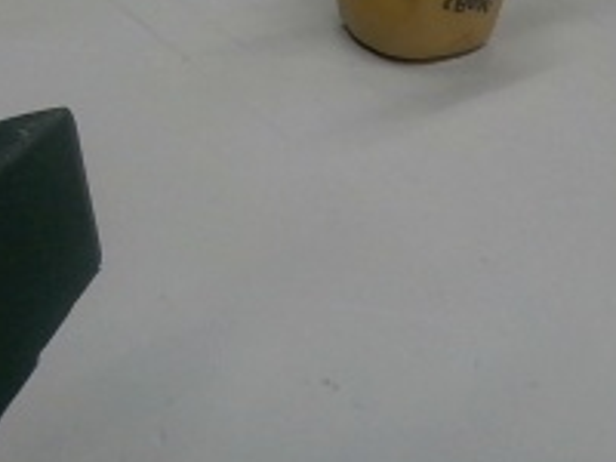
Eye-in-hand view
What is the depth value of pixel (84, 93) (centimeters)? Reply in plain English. Seen from the camera, pixel (84, 93) lies at a depth of 27.6 cm.
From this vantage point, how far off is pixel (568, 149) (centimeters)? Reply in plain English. The distance between the lens and pixel (568, 149) is 27.6 cm.
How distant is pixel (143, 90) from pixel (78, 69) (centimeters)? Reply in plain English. The straight-line distance between pixel (78, 69) and pixel (143, 90) is 3.2 cm.
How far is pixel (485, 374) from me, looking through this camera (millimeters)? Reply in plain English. The range from the camera to pixel (485, 374) is 186 mm.
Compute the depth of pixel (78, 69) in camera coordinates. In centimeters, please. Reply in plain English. In this image, the depth of pixel (78, 69) is roughly 29.1 cm.
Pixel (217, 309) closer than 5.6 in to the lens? no
